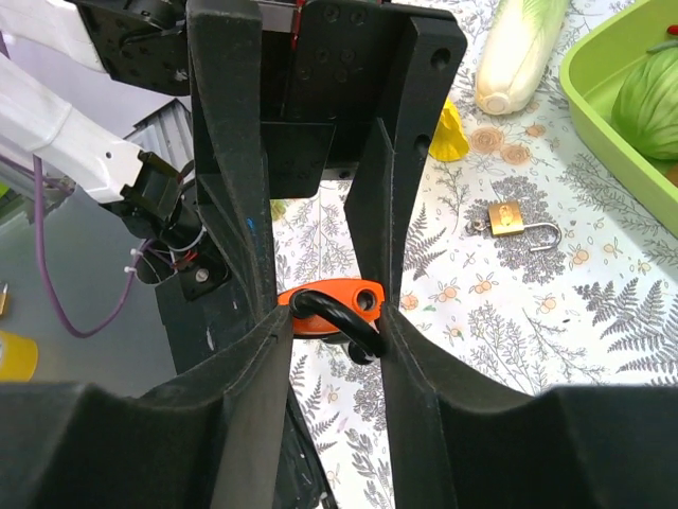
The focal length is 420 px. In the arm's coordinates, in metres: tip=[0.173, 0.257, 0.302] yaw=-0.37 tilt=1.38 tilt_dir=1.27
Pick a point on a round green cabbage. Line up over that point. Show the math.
Round green cabbage: at (646, 106)
Where the gripper would land: (335, 312)
Gap right in the picture ≈ 0.219 m
Gap up in the picture ≈ 0.239 m
Picture right, in the arm's axes = (cos(yaw), sin(yaw)) = (cos(-0.37), sin(-0.37)) = (0.932, -0.362)
Picture up, in the arm's axes = (-sin(yaw), cos(yaw)) = (0.362, 0.932)
Move = gap right × picture right + gap up × picture up = 0.219 × (0.932, -0.362) + 0.239 × (0.362, 0.932) = (0.291, 0.143) m
New position = tip + move = (0.173, 0.257) + (0.291, 0.143) = (0.464, 0.400) m
Length of the move = √(0.291² + 0.143²) = 0.324 m
Lined up already (within 0.02 m)? 0.324 ≥ 0.02, so no
